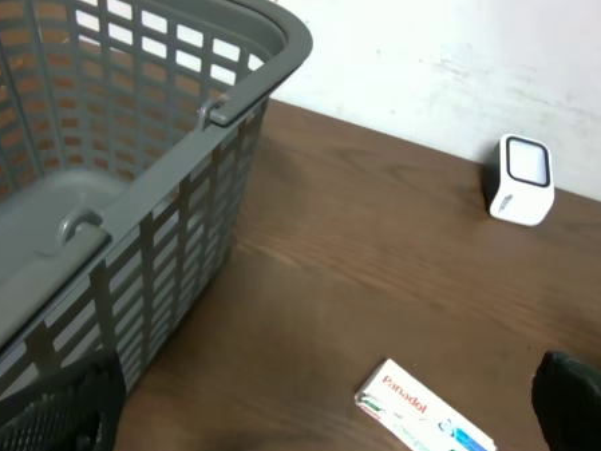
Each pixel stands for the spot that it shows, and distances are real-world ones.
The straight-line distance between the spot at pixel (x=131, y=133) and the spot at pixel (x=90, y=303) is 0.285 metres.
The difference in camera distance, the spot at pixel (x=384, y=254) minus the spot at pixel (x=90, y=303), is 0.337 metres.
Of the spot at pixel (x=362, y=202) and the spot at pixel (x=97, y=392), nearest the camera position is the spot at pixel (x=97, y=392).
